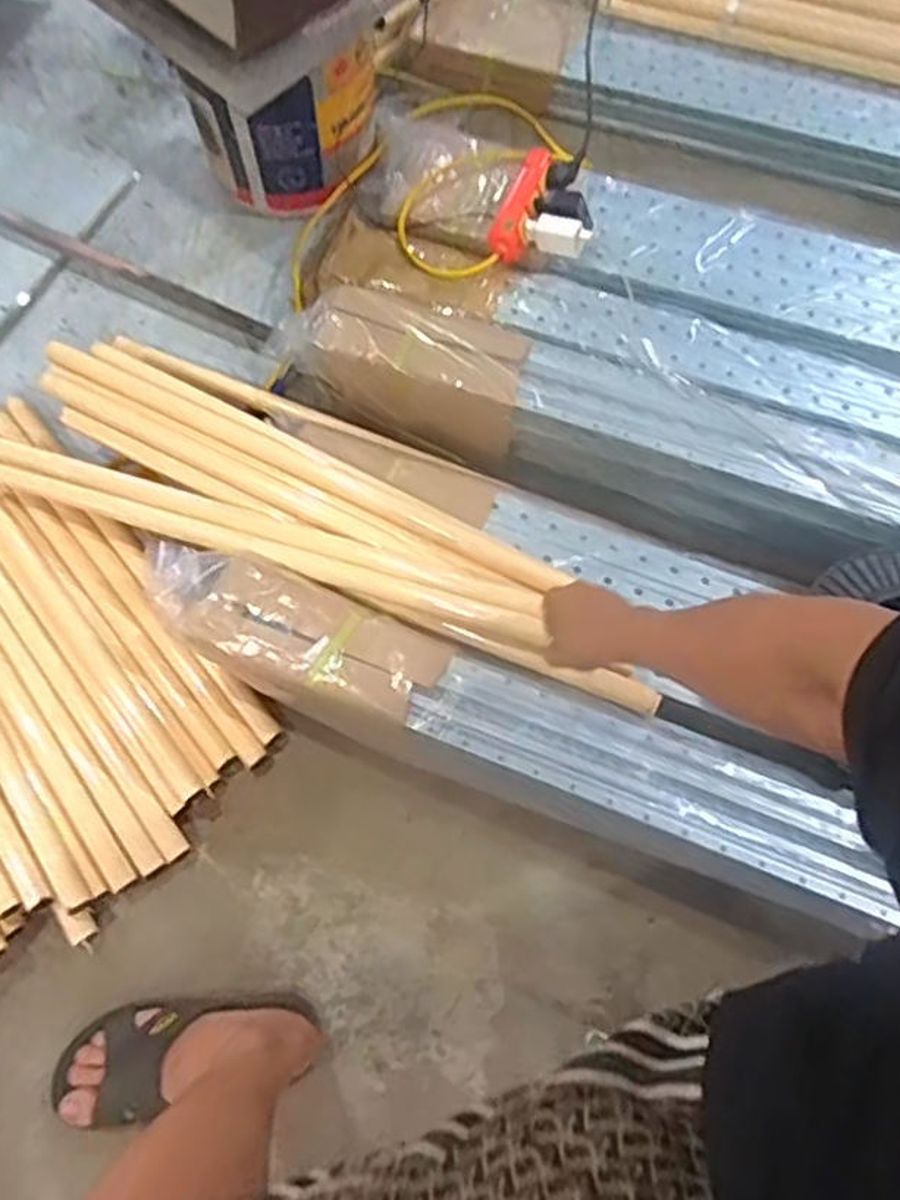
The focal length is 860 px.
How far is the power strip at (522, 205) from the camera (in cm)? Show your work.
Edge pixels: (536, 147), (501, 263)
Real size ≈ 16.1 cm
Apparent size = √((536 − 501)² + (263 − 147)²) = 121 px
Depth = focal length × real size / apparent size = 860 × 16.1 / 121 = 114.4 cm
